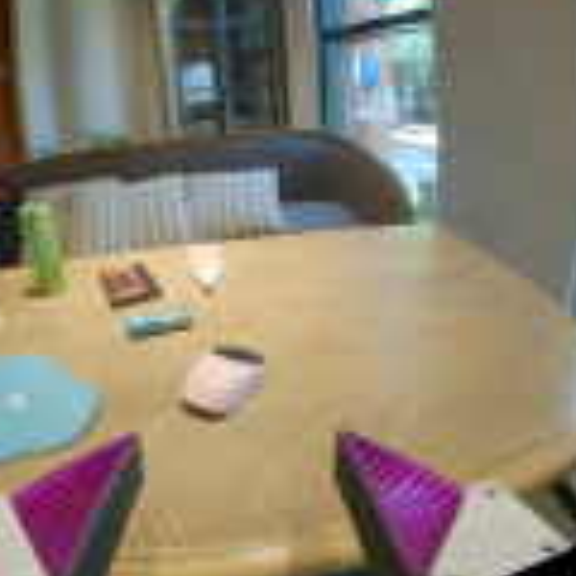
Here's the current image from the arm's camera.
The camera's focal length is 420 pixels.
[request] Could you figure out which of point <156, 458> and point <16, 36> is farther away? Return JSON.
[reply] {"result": "point <16, 36>"}
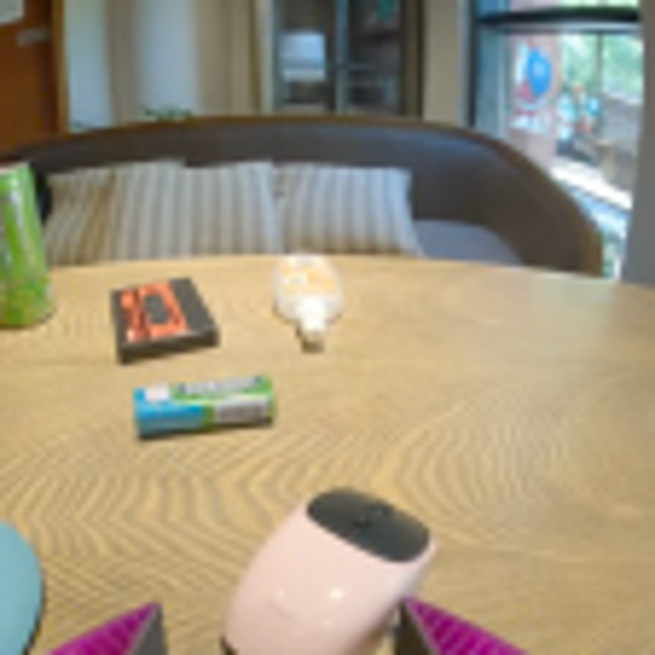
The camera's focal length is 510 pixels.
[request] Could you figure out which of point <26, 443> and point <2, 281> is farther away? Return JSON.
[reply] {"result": "point <2, 281>"}
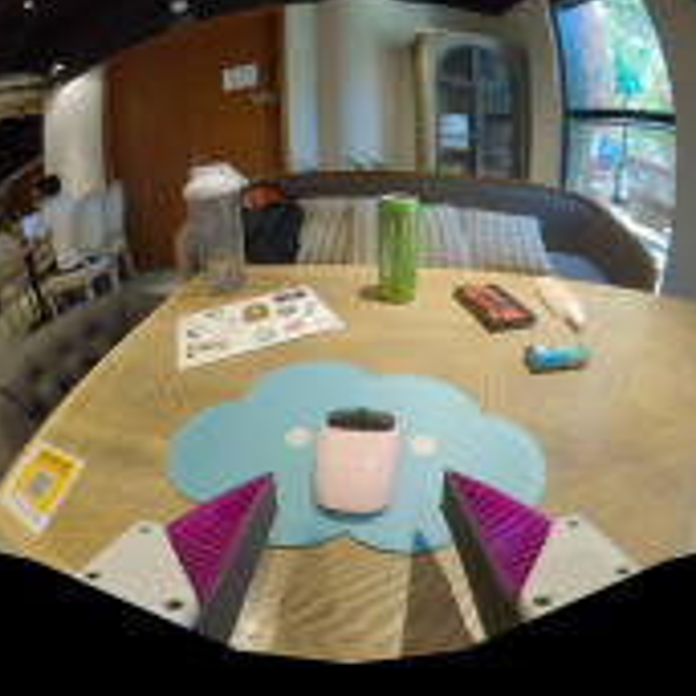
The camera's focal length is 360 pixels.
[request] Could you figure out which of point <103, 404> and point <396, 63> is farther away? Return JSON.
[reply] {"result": "point <396, 63>"}
